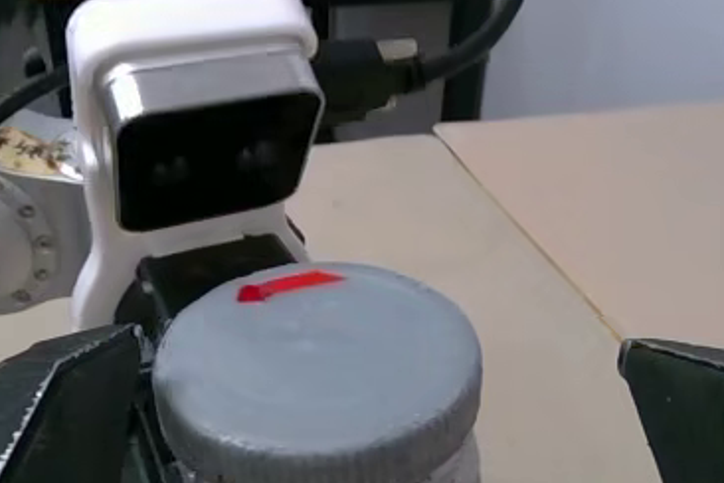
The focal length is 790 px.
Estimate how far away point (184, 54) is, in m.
0.14
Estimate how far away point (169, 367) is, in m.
0.11
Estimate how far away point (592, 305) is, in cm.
47.2
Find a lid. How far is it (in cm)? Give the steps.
Pixel: (315, 375)
Endpoints: (155, 390), (481, 378)
Apparent span = √((481 - 155)² + (390 - 378)²) = 326 px
Real span ≈ 4.3 cm
Distance = focal length · real span / apparent span = 790 · 4.3 / 326 = 10.4 cm
